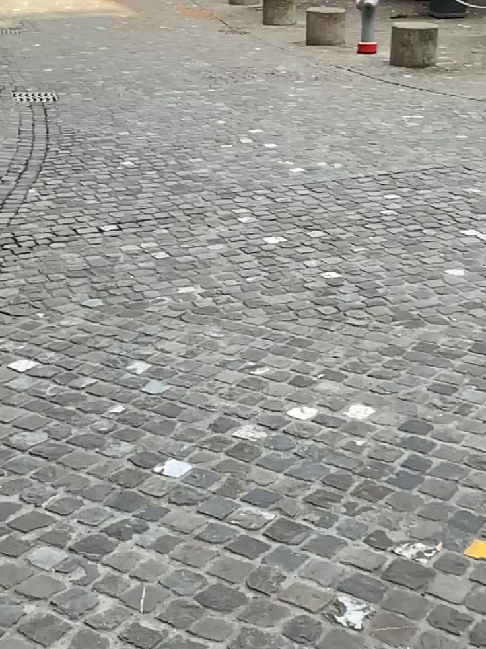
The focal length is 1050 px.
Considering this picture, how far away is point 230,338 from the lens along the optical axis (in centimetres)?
405

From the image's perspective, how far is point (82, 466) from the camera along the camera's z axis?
3115 millimetres

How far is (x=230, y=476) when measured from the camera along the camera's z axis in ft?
9.97

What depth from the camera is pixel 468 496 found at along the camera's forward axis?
2.88m

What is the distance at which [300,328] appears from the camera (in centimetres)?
413

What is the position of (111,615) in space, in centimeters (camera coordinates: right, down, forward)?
(-30, 66, 242)

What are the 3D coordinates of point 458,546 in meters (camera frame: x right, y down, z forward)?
(0.55, 0.56, 2.64)

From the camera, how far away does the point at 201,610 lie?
2.43 metres

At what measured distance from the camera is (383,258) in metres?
4.93

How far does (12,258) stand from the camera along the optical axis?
5048 millimetres

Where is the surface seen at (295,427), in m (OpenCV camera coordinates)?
(0.16, 0.32, 3.32)

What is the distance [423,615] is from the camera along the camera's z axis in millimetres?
2383
